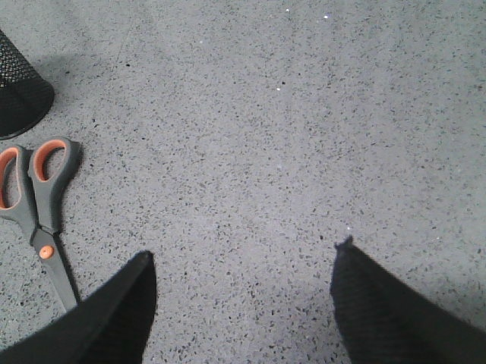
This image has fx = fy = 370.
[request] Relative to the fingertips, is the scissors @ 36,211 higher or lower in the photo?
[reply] The scissors @ 36,211 is higher in the photo.
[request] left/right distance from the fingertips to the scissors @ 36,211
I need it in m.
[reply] Centering the tool tip on the scissors @ 36,211 calls for a sideways translation of 0.166 metres to the left.
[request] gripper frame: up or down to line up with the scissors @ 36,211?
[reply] In gripper coordinates, pointing straight at the scissors @ 36,211 requires the gripper to move down.
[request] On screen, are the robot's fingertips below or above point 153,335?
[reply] In the image, the robot's fingertips are above point 153,335.
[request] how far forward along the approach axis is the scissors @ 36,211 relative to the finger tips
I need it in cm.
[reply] Depth-wise, along the approach, the scissors @ 36,211 lies in front of the fingers by 17.5 centimetres.
